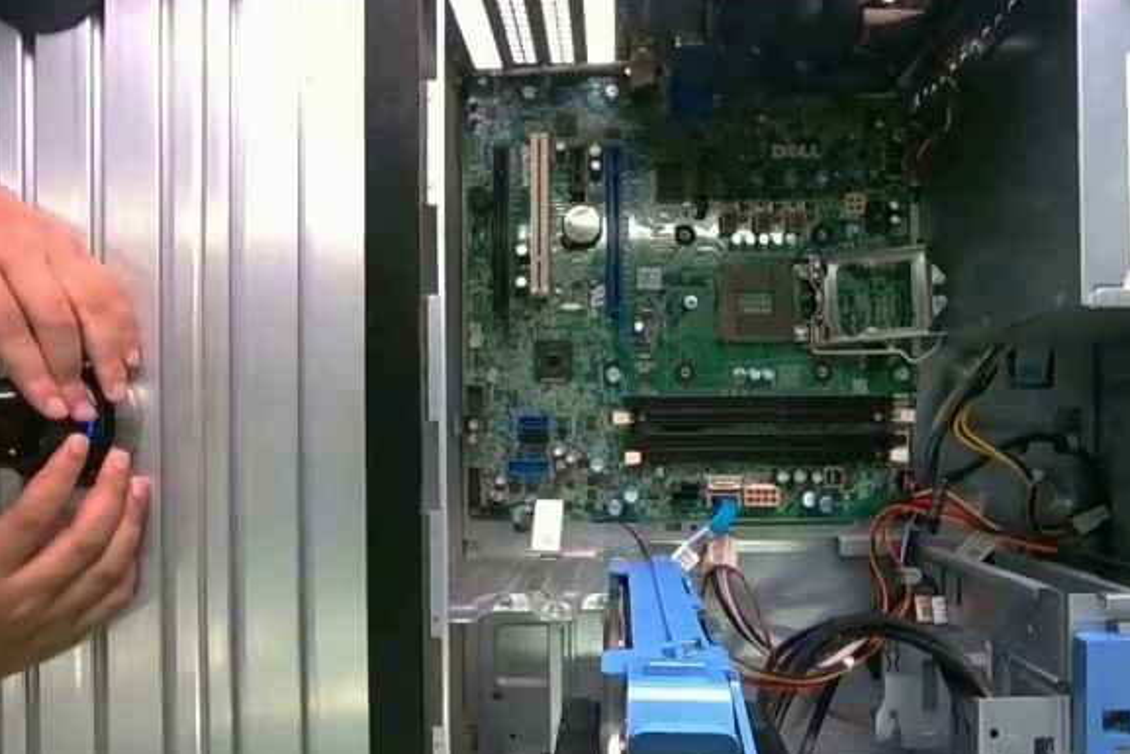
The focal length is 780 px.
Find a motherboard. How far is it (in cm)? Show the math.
Position in the image: (704, 298)
Edge pixels: (467, 300), (939, 300)
Apparent size = 939 - 467 = 472 px
Actual size: about 24.8 cm
Depth = focal length * actual size / apparent size = 780 * 24.8 / 472 = 41.0 cm
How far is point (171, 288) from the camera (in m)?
0.440
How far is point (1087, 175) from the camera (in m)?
0.282
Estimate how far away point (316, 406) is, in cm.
44.1
